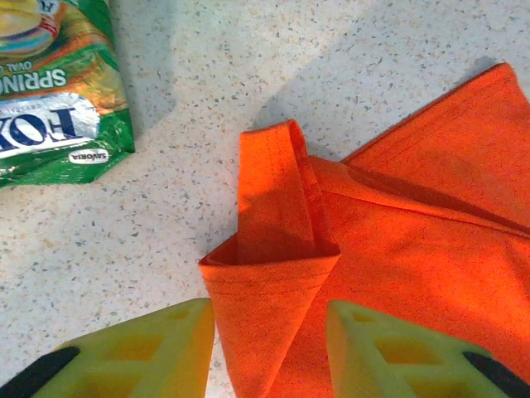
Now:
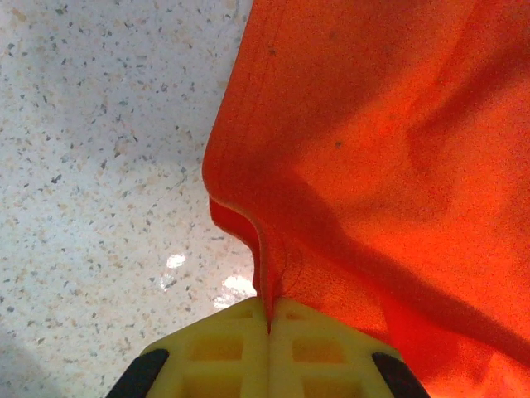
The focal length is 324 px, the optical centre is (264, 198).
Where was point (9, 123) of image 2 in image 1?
[18, 320]
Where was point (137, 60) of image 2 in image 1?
[129, 283]
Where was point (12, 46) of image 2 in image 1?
[37, 263]
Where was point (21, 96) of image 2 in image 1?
[34, 300]
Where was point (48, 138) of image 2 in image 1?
[47, 335]
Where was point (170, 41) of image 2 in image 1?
[156, 272]
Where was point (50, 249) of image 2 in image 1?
out of view
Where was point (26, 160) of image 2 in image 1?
[24, 351]
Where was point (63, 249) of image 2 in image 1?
out of view
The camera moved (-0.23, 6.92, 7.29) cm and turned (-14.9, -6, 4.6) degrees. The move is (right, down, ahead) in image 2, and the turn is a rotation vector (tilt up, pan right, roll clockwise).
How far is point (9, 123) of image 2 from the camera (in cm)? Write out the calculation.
In image 1: (18, 320)
Lens distortion: small
Corrected for the turn = (18, 320) rotated by (14.9, 6, -4.6) degrees = (87, 241)
Parallax in y = 241 − 123 = 118 px
Pixels from centre = 241 − 198 = 43 px
Depth = (focal length × move down − pixels from centre × move ahead) ÷ parallax = (324 × 6.92 − 43 × 7.29) ÷ 118 = (2242.08 − 313.47) ÷ 118 = 1928.61 ÷ 118 = 16.3 cm
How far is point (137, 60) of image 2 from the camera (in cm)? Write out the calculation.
In image 1: (129, 283)
Lens distortion: small
Corrected for the turn = (129, 283) rotated by (14.9, 6, -4.6) degrees = (175, 204)
Parallax in y = 204 − 60 = 144 px
Pixels from centre = 204 − 198 = 6 px
Depth = (focal length × move down − pixels from centre × move ahead) ÷ parallax = (324 × 6.92 − 6 × 7.29) ÷ 144 = (2242.08 − 43.74) ÷ 144 = 2198.34 ÷ 144 = 15.3 cm
